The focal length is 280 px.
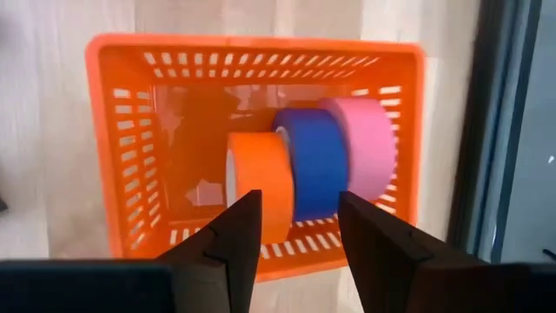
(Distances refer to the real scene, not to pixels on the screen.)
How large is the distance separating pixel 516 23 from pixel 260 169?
23.2 centimetres

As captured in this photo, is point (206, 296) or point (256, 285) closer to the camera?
point (206, 296)

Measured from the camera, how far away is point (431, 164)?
0.225m

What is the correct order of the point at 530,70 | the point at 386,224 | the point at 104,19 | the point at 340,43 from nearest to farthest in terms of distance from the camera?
the point at 386,224 < the point at 340,43 < the point at 104,19 < the point at 530,70

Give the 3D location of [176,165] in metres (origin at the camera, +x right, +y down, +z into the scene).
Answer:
(-0.061, 0.006, 0.171)

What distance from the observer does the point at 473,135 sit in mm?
224

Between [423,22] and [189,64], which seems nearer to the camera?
[189,64]

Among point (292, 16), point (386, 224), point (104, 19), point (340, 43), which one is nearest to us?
point (386, 224)

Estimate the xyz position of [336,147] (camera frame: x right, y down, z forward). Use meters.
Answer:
(0.028, -0.004, 0.133)

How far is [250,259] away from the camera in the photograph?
8.2 cm

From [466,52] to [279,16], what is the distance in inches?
6.01

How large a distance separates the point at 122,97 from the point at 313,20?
12.5cm

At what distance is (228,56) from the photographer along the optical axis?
0.425 feet

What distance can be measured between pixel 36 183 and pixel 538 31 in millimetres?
360

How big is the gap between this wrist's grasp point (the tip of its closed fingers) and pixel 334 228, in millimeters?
62

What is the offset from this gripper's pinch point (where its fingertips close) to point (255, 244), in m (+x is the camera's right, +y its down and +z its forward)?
(-0.017, 0.009, -0.021)

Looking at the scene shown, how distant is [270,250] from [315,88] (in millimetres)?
106

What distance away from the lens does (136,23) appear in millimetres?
156

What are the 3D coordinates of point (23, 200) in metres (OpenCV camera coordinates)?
(-0.140, 0.024, 0.154)

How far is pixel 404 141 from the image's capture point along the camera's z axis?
0.151m

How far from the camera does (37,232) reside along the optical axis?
158mm

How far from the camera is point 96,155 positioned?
163 mm

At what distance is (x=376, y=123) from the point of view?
139 mm

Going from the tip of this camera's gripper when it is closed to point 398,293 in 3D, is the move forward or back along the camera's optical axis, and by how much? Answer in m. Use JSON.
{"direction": "back", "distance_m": 0.044}

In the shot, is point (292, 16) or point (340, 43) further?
point (292, 16)

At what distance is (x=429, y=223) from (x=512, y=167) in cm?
7.9

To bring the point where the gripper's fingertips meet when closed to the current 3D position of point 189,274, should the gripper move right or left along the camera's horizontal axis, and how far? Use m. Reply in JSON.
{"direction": "left", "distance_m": 0.023}
